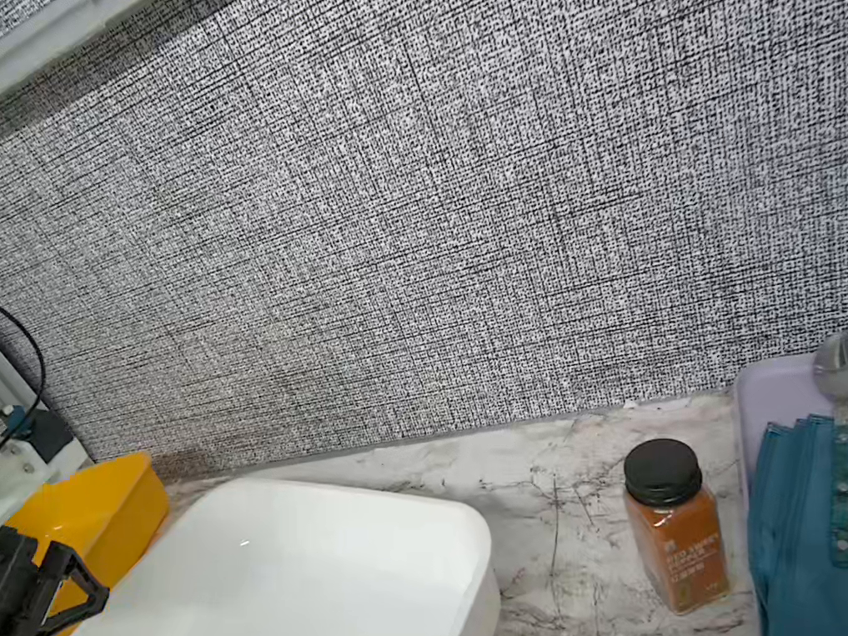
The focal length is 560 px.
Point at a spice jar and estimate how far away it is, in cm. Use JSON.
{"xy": [672, 508], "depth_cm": 33.0}
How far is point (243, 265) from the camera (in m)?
0.647
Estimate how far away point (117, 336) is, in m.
0.762
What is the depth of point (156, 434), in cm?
84.2
